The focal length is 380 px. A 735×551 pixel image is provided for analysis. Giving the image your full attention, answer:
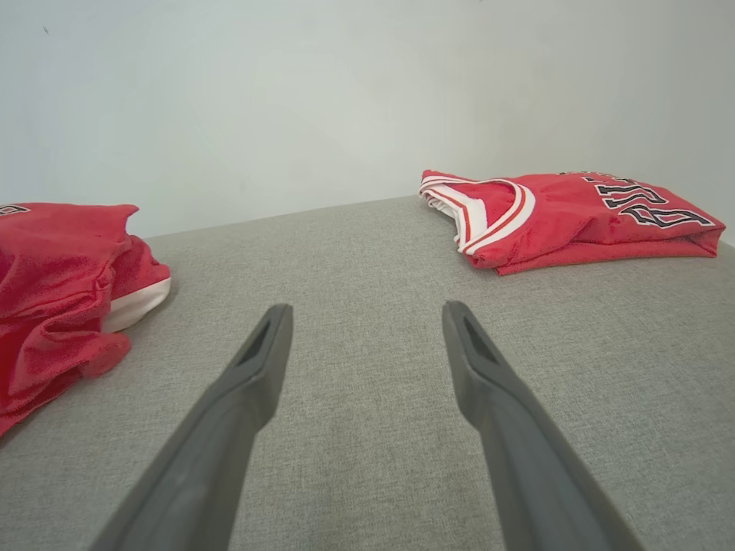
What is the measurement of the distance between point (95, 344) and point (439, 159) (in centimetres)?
52.2

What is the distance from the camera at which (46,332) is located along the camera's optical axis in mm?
207

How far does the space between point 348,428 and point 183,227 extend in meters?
0.553

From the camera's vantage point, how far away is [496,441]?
2.81 inches

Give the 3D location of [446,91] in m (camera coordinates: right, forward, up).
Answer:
(0.117, 0.561, 0.269)

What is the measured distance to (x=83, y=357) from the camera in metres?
0.220

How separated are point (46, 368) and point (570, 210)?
0.358 metres

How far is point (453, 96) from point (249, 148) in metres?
0.313

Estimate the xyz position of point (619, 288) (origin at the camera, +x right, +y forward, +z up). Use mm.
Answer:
(173, 248, -8)

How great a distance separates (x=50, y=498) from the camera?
173 mm

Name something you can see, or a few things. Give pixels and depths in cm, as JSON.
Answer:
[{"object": "garment", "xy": [14, 298], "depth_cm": 20.7}]

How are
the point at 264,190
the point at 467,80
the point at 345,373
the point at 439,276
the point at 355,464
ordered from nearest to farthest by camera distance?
the point at 355,464 → the point at 345,373 → the point at 439,276 → the point at 467,80 → the point at 264,190

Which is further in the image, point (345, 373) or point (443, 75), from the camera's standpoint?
point (443, 75)

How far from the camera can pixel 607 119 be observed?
0.588m

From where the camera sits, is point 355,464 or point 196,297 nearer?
point 355,464

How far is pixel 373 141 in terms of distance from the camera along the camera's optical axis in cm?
58.8

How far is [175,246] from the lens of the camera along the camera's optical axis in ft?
1.296

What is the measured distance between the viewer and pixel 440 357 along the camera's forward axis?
0.215m
